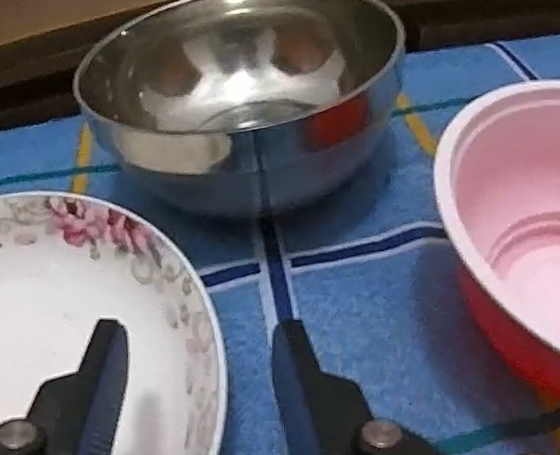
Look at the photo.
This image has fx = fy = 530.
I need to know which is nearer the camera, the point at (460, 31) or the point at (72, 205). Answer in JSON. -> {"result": "point at (72, 205)"}
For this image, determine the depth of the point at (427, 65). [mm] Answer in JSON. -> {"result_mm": 270}
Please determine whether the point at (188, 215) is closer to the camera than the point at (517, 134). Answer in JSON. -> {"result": false}
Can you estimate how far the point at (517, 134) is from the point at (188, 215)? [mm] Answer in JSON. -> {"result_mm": 130}
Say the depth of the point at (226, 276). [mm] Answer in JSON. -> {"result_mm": 187}
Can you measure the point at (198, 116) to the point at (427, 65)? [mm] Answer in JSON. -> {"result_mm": 132}
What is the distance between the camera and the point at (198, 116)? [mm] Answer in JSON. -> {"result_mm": 224}
